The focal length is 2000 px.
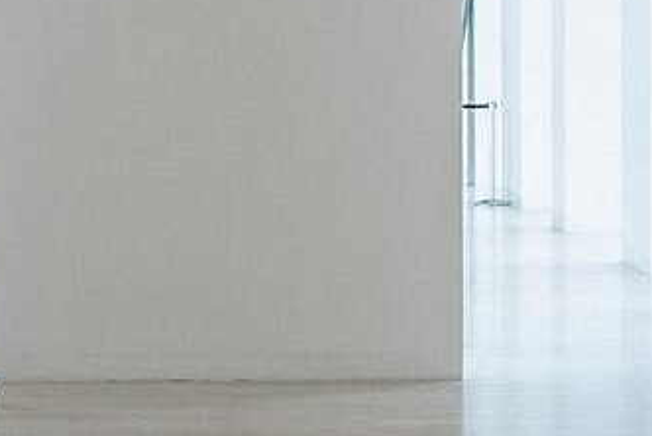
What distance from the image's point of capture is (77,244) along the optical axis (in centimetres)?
782

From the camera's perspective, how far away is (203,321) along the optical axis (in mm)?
7817

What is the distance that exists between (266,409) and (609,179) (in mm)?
8261

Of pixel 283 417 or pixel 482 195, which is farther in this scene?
pixel 482 195

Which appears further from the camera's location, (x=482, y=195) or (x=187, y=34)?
(x=482, y=195)

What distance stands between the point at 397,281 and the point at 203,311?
770mm

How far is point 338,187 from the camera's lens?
7859 millimetres

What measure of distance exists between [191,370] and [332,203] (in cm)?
86

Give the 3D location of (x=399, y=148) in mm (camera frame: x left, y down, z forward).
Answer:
(-287, -272, 7860)

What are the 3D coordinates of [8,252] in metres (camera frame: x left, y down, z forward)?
(1.24, 0.13, 7.79)

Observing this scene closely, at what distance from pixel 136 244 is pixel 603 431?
2122 millimetres

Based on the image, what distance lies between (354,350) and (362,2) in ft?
4.45

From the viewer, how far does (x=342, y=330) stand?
25.7 feet

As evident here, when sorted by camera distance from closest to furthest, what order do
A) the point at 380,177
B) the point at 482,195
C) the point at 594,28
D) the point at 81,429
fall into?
the point at 81,429, the point at 380,177, the point at 594,28, the point at 482,195

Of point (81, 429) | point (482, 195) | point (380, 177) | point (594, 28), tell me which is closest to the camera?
point (81, 429)

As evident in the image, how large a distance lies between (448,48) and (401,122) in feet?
1.12

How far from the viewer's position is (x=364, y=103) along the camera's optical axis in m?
7.85

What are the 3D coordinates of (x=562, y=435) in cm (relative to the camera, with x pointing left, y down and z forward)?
(-77, 71, 658)

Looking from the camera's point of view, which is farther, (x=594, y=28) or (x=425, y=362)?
(x=594, y=28)

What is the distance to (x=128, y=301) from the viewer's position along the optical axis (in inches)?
308

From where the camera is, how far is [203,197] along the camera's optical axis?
785cm

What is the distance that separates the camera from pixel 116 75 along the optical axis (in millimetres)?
7826

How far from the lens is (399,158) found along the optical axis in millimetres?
7863
